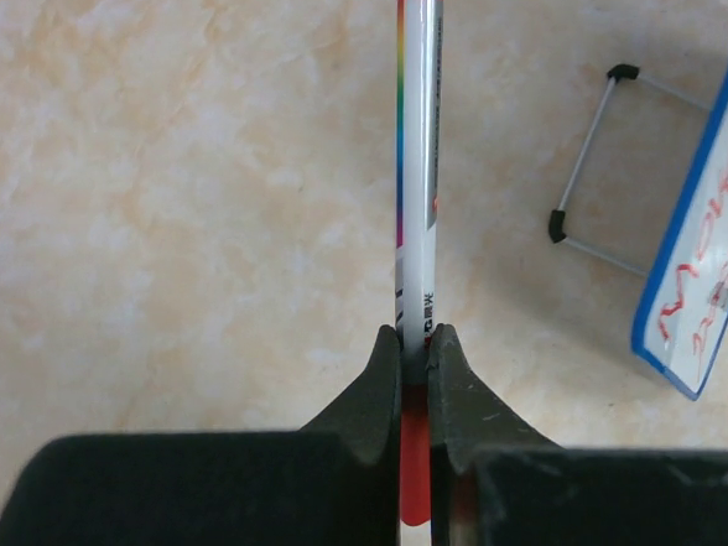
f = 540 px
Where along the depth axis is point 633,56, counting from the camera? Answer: 16.4 in.
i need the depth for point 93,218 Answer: 16.3 in.
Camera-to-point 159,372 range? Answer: 15.9 in.
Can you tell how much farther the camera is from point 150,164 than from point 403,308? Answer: 11.1 in.
